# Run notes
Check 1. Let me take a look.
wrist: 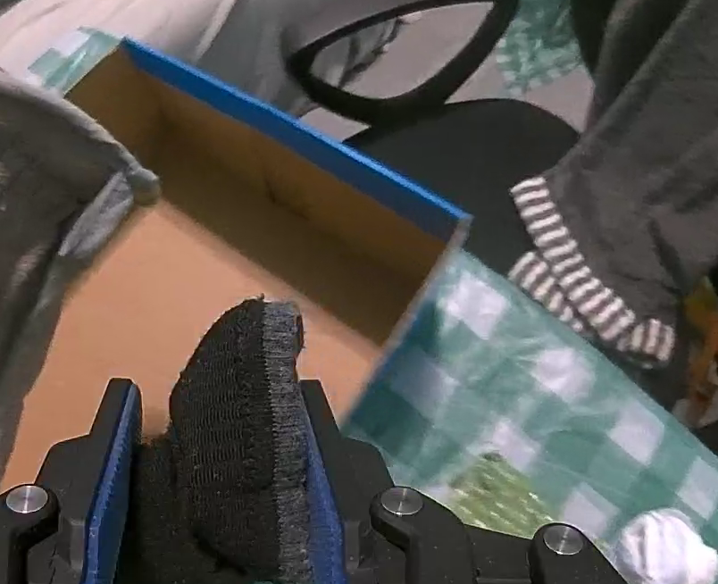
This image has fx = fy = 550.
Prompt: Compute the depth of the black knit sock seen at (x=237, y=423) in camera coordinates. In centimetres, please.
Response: about 9.7cm

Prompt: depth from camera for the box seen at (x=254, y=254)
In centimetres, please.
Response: about 35.2cm

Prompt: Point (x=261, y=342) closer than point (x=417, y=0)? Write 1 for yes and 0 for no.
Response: 1

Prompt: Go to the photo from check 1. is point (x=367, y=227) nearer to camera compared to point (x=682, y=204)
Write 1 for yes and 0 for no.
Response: 1

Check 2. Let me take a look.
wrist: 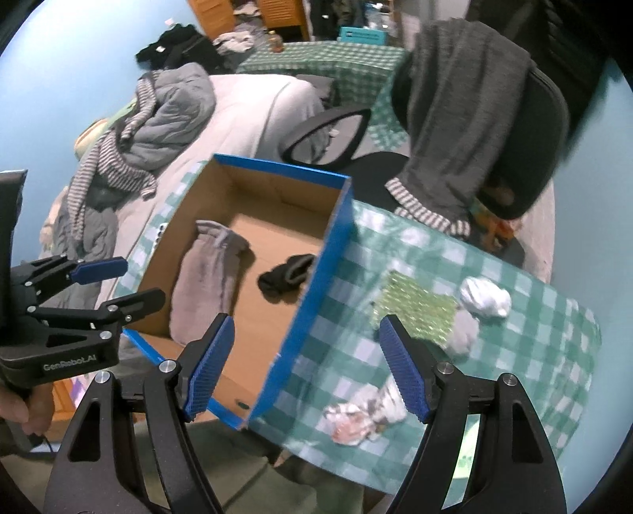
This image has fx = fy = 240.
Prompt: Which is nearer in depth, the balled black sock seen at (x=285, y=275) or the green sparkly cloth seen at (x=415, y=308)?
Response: the green sparkly cloth

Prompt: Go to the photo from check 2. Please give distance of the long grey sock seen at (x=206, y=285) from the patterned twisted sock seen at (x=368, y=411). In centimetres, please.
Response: about 28.6cm

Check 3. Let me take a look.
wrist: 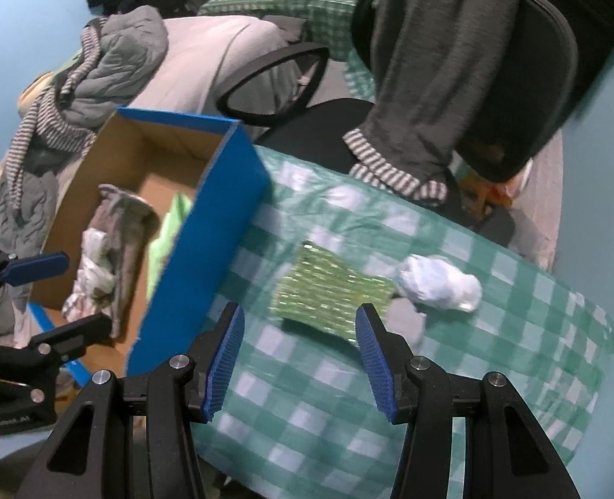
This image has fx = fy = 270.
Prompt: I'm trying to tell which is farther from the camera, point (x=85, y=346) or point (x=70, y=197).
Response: point (x=70, y=197)

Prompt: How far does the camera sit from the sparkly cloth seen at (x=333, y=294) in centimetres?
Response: about 24.9cm

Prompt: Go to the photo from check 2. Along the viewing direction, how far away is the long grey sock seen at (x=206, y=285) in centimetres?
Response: about 34.6cm

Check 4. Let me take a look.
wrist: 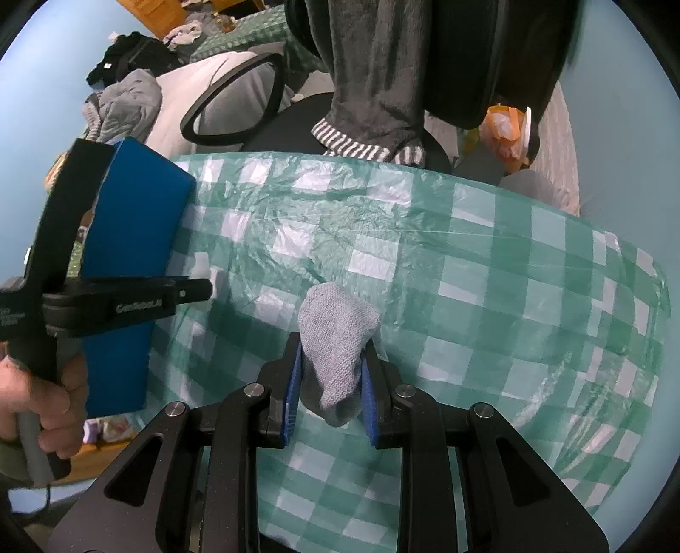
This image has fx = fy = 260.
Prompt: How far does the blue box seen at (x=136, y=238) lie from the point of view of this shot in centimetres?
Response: about 22.1cm

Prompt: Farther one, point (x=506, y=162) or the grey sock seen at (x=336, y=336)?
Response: point (x=506, y=162)

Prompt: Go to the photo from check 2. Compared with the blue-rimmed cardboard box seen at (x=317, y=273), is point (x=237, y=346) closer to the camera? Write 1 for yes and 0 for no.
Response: 0

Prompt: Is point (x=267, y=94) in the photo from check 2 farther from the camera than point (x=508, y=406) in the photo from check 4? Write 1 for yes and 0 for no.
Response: 1

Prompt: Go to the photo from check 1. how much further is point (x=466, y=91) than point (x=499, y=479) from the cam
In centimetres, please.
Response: about 97.8cm

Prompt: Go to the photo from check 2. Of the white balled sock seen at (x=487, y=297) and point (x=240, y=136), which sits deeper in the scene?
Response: point (x=240, y=136)

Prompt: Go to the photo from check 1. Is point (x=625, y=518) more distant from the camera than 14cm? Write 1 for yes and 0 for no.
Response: 1

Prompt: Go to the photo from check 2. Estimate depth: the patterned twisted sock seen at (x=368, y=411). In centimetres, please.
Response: about 24.5cm

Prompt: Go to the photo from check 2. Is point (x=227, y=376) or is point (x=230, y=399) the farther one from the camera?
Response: point (x=227, y=376)

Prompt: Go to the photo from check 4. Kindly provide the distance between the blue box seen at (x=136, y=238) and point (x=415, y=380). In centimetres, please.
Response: about 29.2cm

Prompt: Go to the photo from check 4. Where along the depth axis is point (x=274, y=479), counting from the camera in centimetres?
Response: about 18.6cm

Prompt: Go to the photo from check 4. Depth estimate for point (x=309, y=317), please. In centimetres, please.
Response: about 11.9cm

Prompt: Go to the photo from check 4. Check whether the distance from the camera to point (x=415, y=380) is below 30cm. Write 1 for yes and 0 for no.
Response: 1

